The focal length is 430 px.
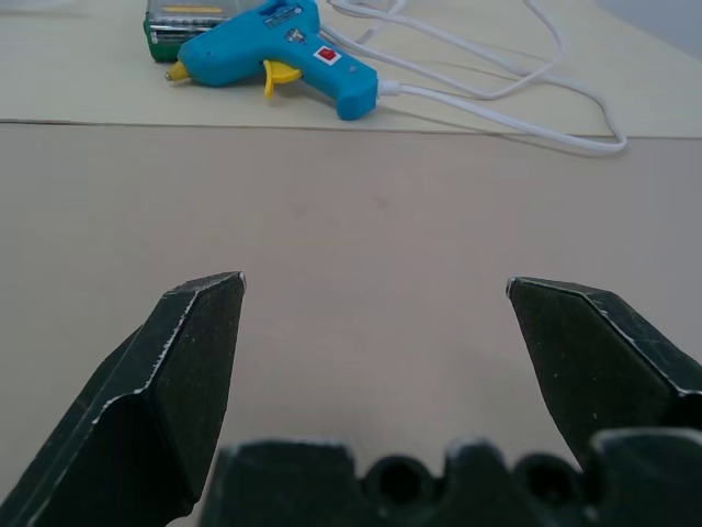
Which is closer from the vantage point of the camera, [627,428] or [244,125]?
[627,428]

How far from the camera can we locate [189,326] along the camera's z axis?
68 millimetres

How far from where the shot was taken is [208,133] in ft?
0.81

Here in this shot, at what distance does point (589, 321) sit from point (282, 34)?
0.27m

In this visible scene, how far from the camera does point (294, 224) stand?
0.20 metres

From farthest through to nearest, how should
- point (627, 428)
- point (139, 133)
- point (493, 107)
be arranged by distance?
1. point (493, 107)
2. point (139, 133)
3. point (627, 428)

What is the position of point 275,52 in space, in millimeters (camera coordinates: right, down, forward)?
(-46, -131, 273)

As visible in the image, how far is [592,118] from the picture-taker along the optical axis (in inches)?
12.58

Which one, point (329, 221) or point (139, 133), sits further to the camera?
point (139, 133)

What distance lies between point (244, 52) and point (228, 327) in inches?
9.35

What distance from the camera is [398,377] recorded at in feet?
0.45

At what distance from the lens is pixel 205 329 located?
7.4 centimetres

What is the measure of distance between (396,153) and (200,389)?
20.7 centimetres

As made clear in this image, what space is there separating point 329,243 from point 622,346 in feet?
0.45

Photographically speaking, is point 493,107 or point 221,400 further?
point 493,107

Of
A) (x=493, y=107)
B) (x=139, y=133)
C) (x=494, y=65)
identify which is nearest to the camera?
(x=139, y=133)

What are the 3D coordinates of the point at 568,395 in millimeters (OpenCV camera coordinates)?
(40, 24, 79)

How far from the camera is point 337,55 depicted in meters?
0.27

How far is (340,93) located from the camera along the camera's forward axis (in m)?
0.26

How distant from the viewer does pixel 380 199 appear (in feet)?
0.72

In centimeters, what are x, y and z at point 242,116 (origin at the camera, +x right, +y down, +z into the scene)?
(-6.5, -8.8, 26.5)

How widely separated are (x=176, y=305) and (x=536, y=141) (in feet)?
0.89

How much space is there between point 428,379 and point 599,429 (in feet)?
0.22
